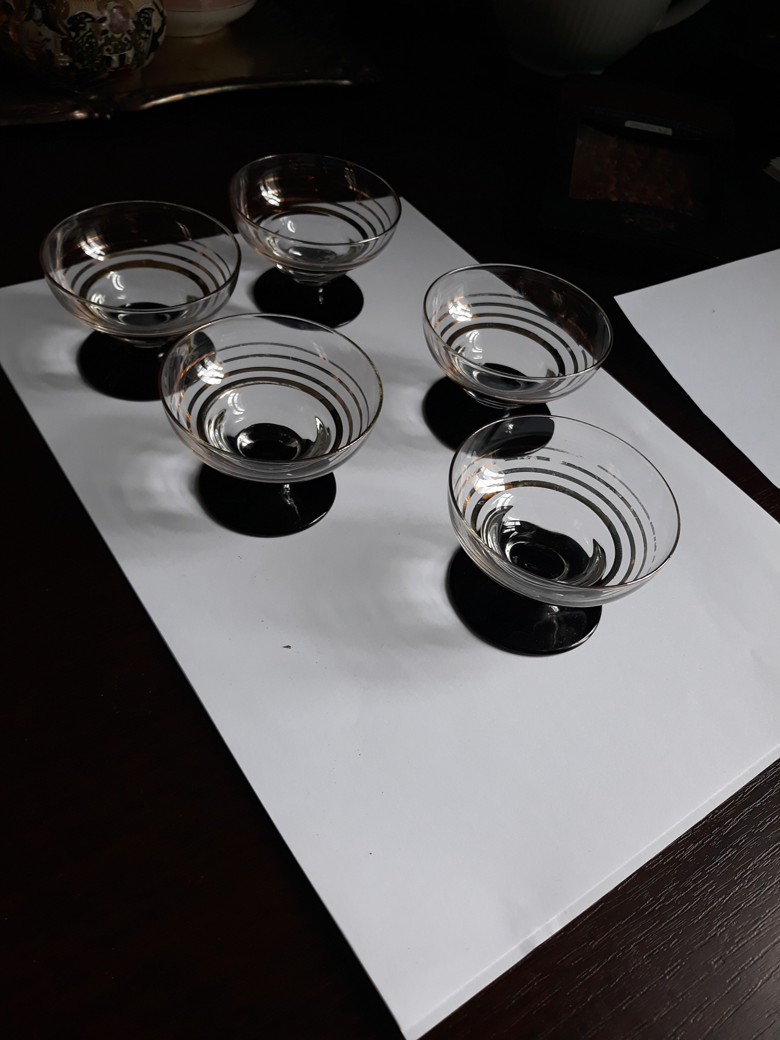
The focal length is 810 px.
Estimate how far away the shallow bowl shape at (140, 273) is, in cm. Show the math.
Endpoints: (40, 260), (241, 260)
Real span ≈ 9.9 cm
Span in the image = 241 - 40 = 201 px
Distance = focal length · real span / span in the image = 810 · 9.9 / 201 = 39.9 cm
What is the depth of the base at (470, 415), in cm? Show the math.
Endpoints: (433, 384), (548, 414)
Real span ≈ 6.3 cm
Span in the image = √((548 - 433)² + (414 - 384)²) = 119 px
Distance = focal length · real span / span in the image = 810 · 6.3 / 119 = 42.9 cm
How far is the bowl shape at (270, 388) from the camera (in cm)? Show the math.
Endpoints: (161, 398), (382, 398)
Real span ≈ 9.6 cm
Span in the image = 382 - 161 = 221 px
Distance = focal length · real span / span in the image = 810 · 9.6 / 221 = 35.2 cm
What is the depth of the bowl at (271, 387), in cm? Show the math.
Endpoints: (162, 397), (383, 397)
Real span ≈ 9.6 cm
Span in the image = 383 - 162 = 221 px
Distance = focal length · real span / span in the image = 810 · 9.6 / 221 = 35.2 cm
